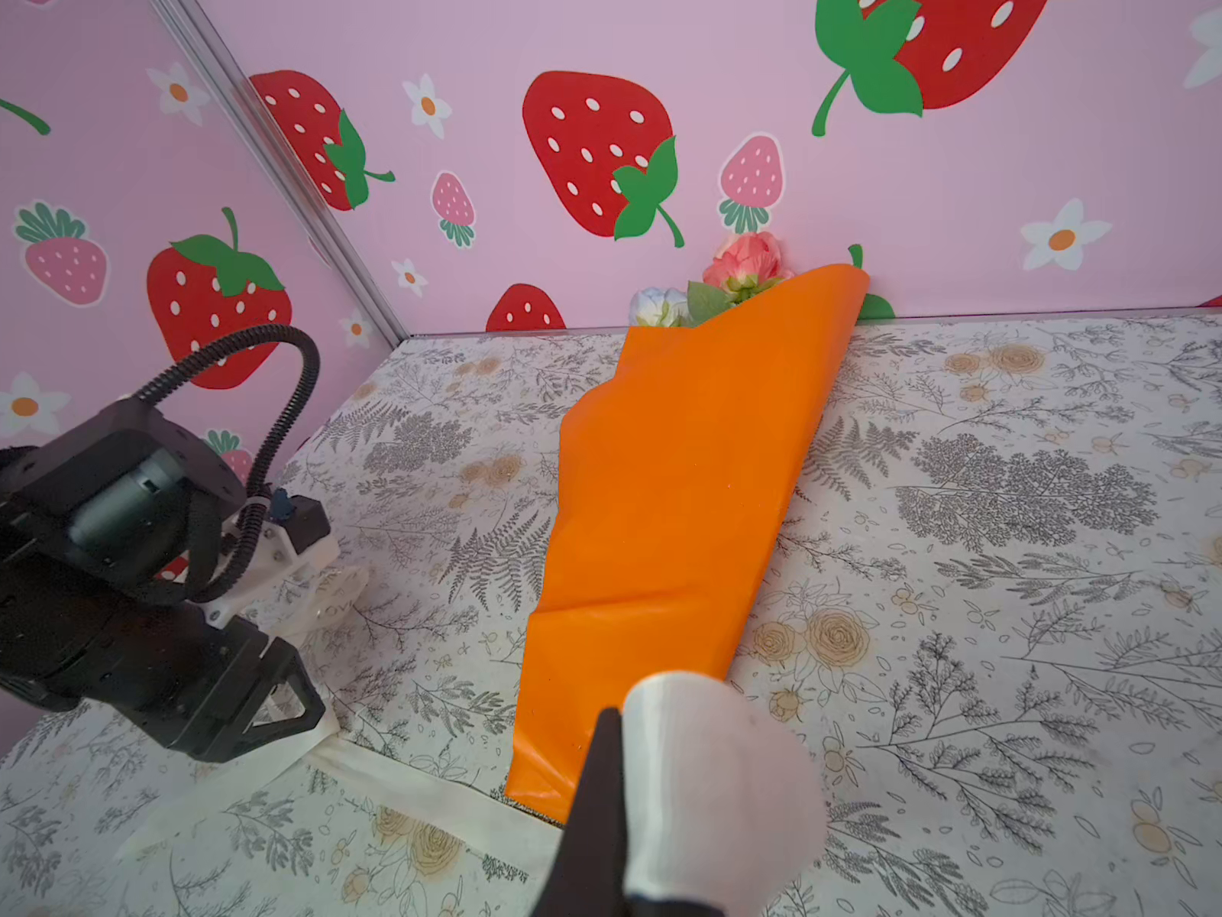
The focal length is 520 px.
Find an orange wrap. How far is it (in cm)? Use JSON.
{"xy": [685, 441], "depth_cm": 45.5}
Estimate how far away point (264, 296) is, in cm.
74.2
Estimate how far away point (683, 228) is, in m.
0.598
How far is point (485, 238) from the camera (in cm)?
72.0
